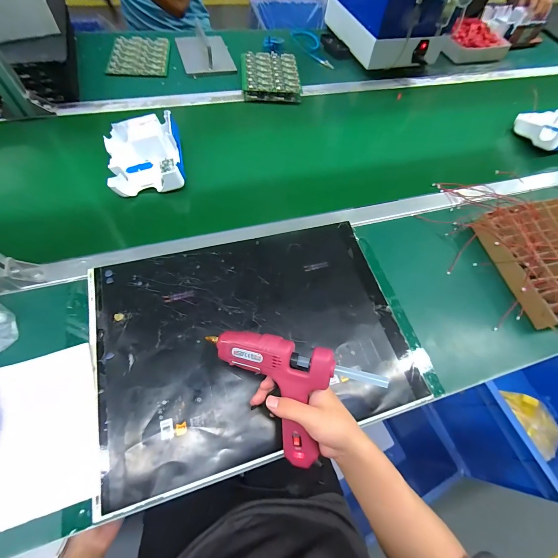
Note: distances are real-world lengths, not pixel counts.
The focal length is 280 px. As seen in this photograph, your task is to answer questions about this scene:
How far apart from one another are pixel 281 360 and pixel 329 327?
0.176 metres

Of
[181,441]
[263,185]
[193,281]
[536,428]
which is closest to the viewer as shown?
[181,441]

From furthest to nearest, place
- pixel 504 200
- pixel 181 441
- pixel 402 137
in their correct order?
pixel 402 137
pixel 504 200
pixel 181 441

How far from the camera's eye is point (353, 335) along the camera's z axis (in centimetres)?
47.4

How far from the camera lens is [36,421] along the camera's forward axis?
0.523 metres

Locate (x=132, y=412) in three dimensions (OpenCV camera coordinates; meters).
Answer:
(-0.208, 0.189, 0.391)

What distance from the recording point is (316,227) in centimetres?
57.2

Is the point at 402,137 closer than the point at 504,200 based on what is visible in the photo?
No

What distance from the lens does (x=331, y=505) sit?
1.594 ft

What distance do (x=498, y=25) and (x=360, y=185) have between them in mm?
723

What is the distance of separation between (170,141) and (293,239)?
1.079 ft

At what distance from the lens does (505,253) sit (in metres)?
0.545

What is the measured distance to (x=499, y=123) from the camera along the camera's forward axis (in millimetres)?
817

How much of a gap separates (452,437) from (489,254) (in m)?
0.572

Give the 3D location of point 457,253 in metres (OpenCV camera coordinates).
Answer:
(0.367, -0.051, 0.572)

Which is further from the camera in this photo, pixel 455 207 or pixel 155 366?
pixel 455 207

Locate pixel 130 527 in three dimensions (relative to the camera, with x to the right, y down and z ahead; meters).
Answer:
(-0.274, 0.460, 0.509)

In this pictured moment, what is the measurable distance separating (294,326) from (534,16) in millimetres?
1435

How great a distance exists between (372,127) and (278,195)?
0.436 m

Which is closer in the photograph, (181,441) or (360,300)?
(181,441)

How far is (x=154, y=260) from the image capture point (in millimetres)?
487

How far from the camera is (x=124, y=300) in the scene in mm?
456

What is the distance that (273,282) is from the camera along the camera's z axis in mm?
502
